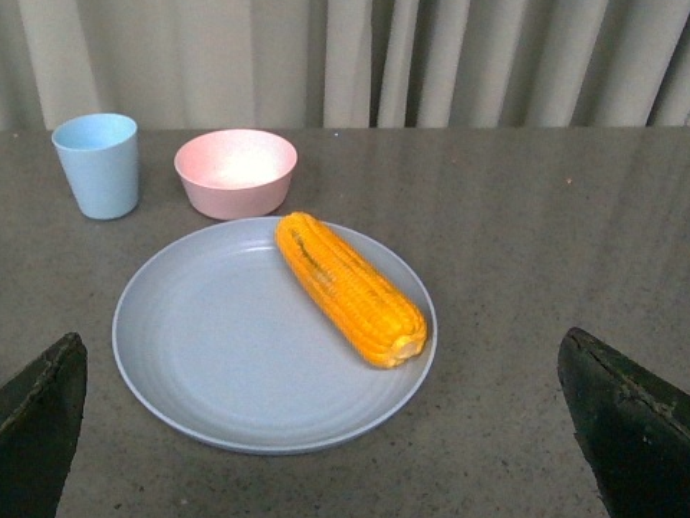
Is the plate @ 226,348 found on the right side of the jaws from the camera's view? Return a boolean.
false
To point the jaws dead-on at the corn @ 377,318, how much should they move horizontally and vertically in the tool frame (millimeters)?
right 60 mm; down 176 mm
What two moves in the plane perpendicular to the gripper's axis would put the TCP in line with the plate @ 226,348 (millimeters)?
left 42 mm; down 215 mm
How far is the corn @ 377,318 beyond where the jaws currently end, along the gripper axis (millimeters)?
217 mm
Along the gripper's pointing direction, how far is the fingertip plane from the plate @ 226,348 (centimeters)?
23.0 cm
